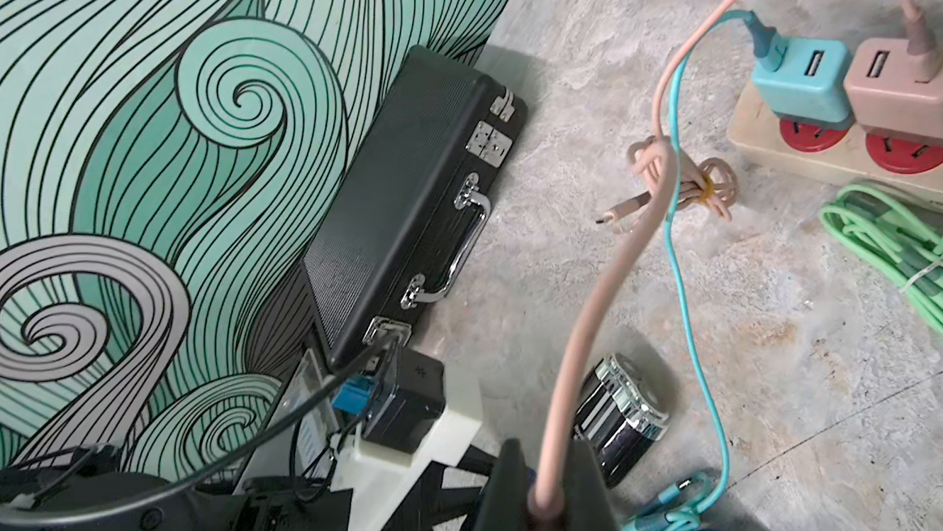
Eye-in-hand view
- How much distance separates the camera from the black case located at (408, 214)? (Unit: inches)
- 17.3 inches
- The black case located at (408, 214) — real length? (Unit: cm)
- 28.8 centimetres
